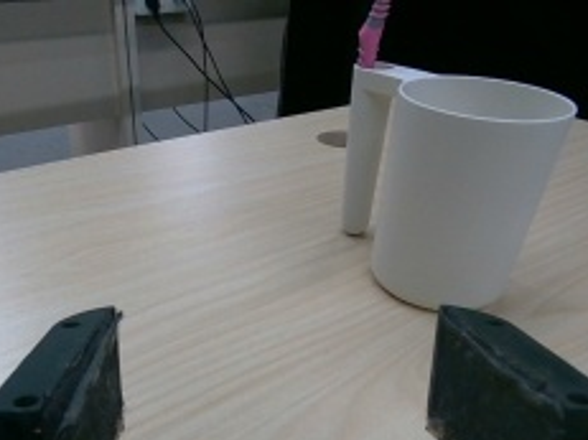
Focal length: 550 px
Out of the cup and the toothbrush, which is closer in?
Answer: the cup
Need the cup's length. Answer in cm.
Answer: ~11.8 centimetres
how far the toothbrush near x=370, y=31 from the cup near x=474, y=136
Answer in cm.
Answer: ~9.8 centimetres
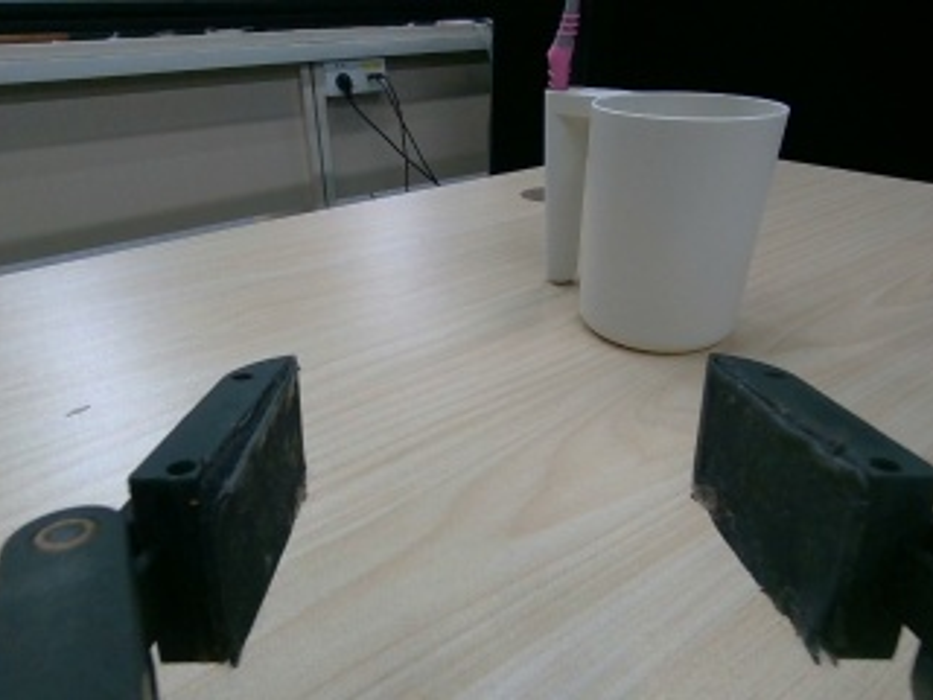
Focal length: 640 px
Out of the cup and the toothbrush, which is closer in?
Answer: the cup
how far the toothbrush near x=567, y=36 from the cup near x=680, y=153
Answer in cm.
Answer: ~10.2 centimetres
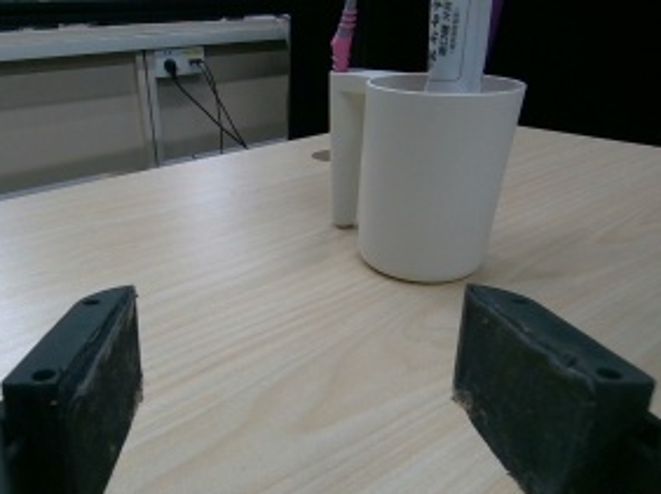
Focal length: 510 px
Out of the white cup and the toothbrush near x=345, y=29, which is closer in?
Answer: the white cup
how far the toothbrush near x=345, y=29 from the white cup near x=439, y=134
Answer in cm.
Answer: ~10.4 centimetres
